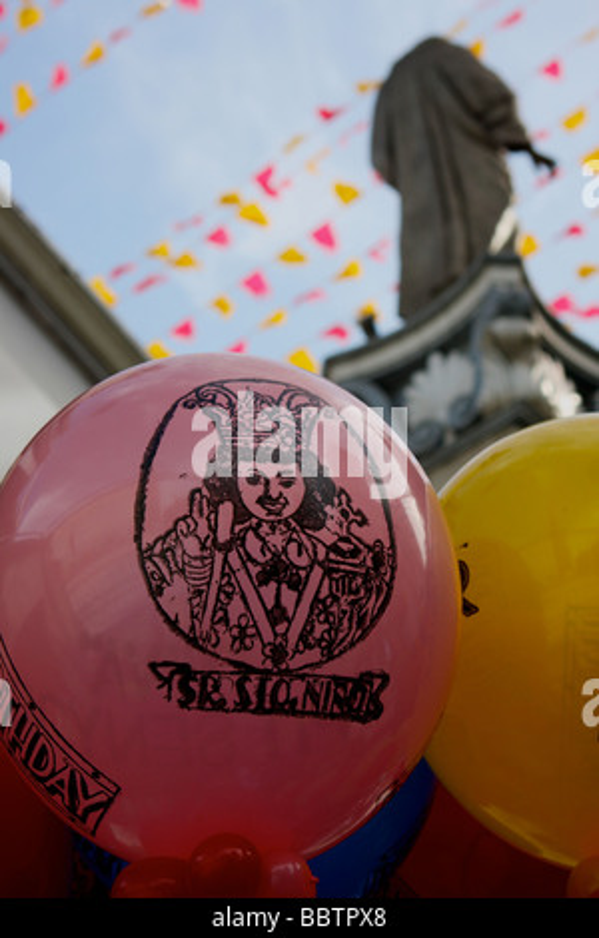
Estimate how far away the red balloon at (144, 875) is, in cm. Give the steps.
Endpoints: (112, 885), (188, 883)
Physical size ≈ 9.5 cm
Size in pixels = √((188 - 112)² + (885 - 883)²) = 76 px
Focal length ≈ 1050 px
Distance = focal length · physical size / size in pixels = 1050 · 9.5 / 76 = 131.2 cm
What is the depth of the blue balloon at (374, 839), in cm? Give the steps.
Endpoints: (317, 895), (434, 788)
Physical size ≈ 25.7 cm
Size in pixels = √((434 - 317)² + (895 - 788)²) = 159 px
Distance = focal length · physical size / size in pixels = 1050 · 25.7 / 159 = 169.7 cm
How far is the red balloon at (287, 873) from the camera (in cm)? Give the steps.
Endpoints: (265, 881), (316, 881)
Physical size ≈ 6.5 cm
Size in pixels = 316 - 265 = 51 px
Distance = focal length · physical size / size in pixels = 1050 · 6.5 / 51 = 133.8 cm
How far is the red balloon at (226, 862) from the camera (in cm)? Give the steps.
Endpoints: (188, 866), (262, 866)
Physical size ≈ 9.1 cm
Size in pixels = 262 - 188 = 74 px
Distance = focal length · physical size / size in pixels = 1050 · 9.1 / 74 = 129.1 cm
